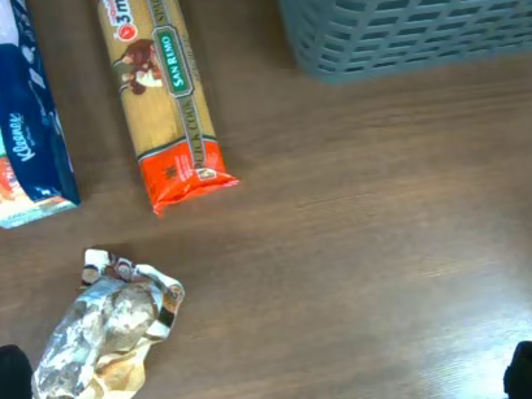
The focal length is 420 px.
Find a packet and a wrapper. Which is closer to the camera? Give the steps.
Packet: pixel (142, 20), depth ~ 43.3 cm
Wrapper: pixel (116, 322), depth ~ 36.5 cm
Depths: 36.5 < 43.3
Closer to the camera: wrapper
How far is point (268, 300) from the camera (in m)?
0.434
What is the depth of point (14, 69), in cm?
38.6
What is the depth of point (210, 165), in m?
0.415
